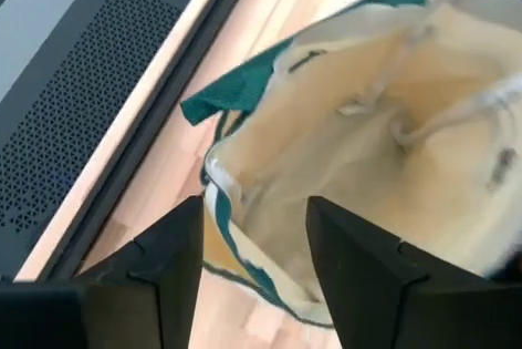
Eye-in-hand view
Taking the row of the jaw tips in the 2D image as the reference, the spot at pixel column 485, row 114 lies above it.
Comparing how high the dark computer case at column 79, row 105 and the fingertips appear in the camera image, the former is higher.
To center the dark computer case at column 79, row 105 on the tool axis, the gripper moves 21cm to the left and 5cm down.
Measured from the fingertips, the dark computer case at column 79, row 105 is 44cm away.
